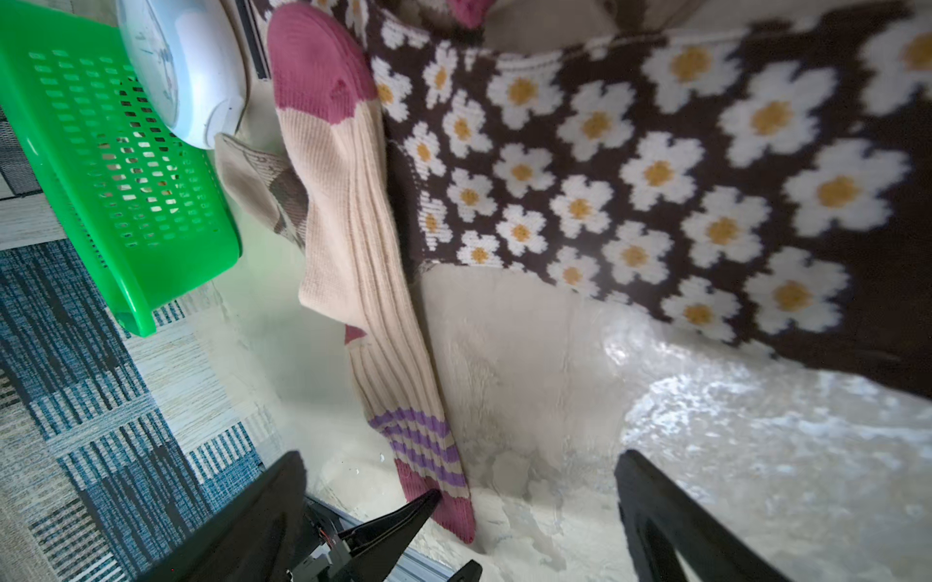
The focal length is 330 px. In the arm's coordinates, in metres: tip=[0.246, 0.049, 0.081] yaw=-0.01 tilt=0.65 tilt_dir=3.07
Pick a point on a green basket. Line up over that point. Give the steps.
Green basket: pixel (134, 195)
Going straight down, the gripper lands at: (560, 354)
Gap right in the picture ≈ -0.318 m
Gap up in the picture ≈ 0.041 m
Picture right, in the arm's axes = (cos(yaw), sin(yaw)) = (cos(-0.01), sin(-0.01)) = (1.000, -0.010)
Picture up, in the arm's axes = (-sin(yaw), cos(yaw)) = (0.010, 1.000)
Move = gap right × picture right + gap up × picture up = -0.318 × (1.000, -0.010) + 0.041 × (0.010, 1.000) = (-0.318, 0.044) m
Target = tip + move = (0.246, 0.049) + (-0.318, 0.044) = (-0.072, 0.093) m
Length of the move = √((-0.318)² + 0.044²) = 0.321 m
Lined up already (within 0.02 m)? 0.321 ≥ 0.02, so no
